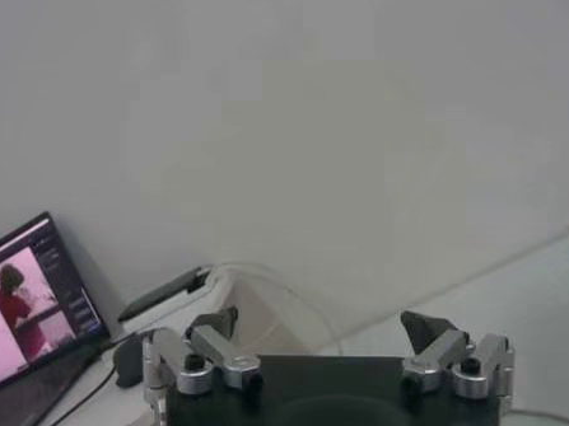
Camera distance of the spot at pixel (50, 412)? The spot at pixel (50, 412) sits about 56.9 cm away.
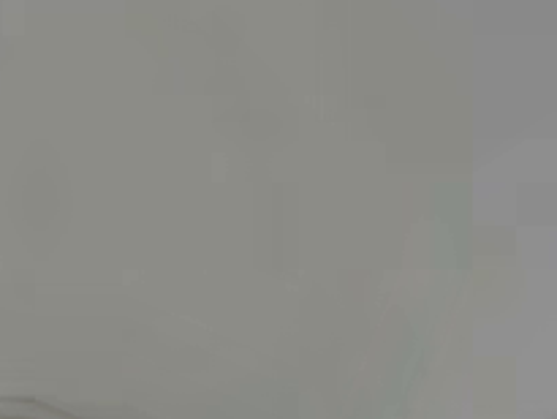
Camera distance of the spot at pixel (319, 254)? The spot at pixel (319, 254) sits about 68.6 cm away.
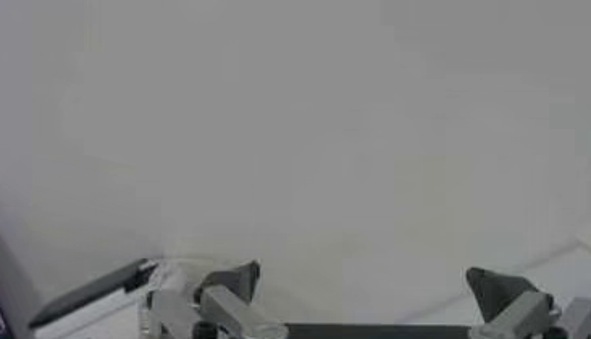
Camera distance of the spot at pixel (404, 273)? The spot at pixel (404, 273) sits about 71.9 cm away.
